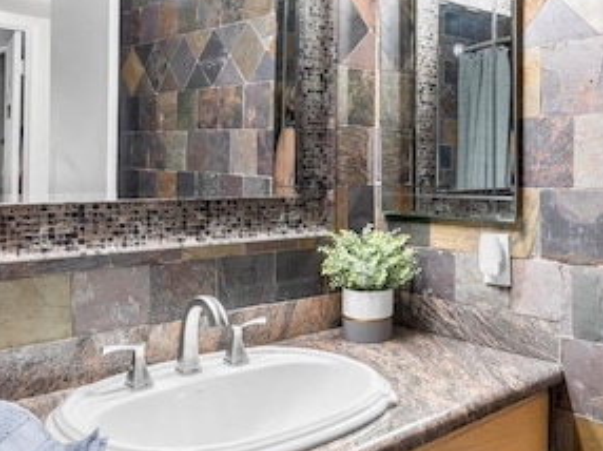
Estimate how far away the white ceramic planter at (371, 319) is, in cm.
175.7
